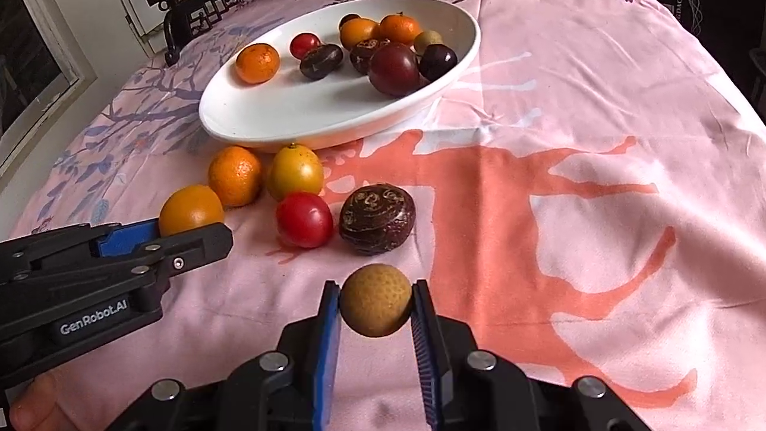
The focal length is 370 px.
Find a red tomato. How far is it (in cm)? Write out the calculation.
Location: (305, 223)
Edges: (276, 220), (333, 220)
Size in the image = 333 − 276 = 57 px
Actual size ≈ 3.1 cm
Depth = focal length × actual size / size in the image = 370 × 3.1 / 57 = 20.1 cm
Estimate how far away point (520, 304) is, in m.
0.152
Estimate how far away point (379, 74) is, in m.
0.259
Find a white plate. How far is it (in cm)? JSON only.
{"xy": [331, 110], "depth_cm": 28.4}
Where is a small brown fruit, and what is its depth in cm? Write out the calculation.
Location: (378, 293)
Edges: (372, 337), (378, 263)
Size in the image = √((378 − 372)² + (337 − 263)²) = 74 px
Actual size ≈ 2.4 cm
Depth = focal length × actual size / size in the image = 370 × 2.4 / 74 = 12.0 cm
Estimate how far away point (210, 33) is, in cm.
59.2
